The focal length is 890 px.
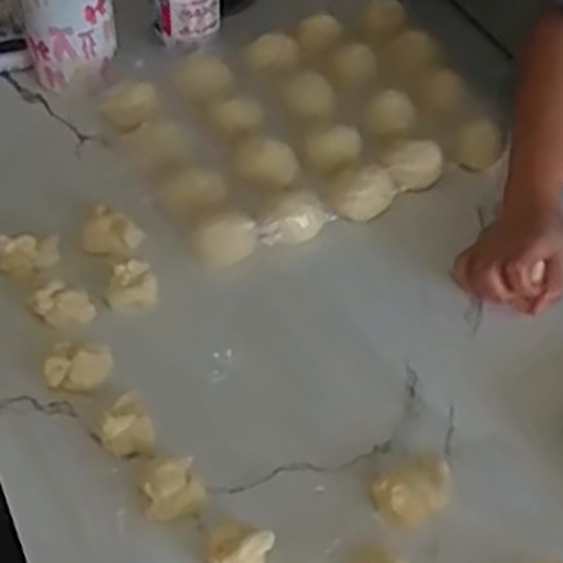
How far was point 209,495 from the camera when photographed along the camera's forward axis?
2.095 ft

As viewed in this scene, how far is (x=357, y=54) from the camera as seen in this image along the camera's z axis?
0.960 meters

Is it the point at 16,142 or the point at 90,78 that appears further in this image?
the point at 90,78

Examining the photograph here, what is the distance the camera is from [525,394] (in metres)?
0.720

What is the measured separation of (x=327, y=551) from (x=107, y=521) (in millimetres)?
155

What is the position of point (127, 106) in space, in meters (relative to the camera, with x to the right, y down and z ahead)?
(-0.152, -0.171, 0.892)

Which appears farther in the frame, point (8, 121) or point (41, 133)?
point (8, 121)

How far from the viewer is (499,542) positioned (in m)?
0.631

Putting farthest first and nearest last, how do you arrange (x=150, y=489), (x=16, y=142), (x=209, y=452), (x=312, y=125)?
1. (x=312, y=125)
2. (x=16, y=142)
3. (x=209, y=452)
4. (x=150, y=489)

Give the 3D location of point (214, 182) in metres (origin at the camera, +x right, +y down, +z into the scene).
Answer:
(-0.062, -0.090, 0.828)

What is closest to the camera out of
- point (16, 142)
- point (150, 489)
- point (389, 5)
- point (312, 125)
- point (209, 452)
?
point (150, 489)

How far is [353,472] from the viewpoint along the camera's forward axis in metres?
0.663

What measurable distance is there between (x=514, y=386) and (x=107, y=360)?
330 mm

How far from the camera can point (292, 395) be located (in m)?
0.740

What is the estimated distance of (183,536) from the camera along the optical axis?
612 mm

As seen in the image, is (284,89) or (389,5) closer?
(284,89)

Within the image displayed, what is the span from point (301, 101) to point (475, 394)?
1.199ft

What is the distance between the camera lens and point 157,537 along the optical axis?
0.598 m

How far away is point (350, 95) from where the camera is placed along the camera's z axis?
934mm

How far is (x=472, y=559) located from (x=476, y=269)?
0.252 m

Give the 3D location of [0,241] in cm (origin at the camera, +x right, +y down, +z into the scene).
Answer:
(-24.3, -3.3, 76.8)

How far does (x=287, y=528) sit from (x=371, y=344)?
0.643ft

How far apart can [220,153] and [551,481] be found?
16.46 inches
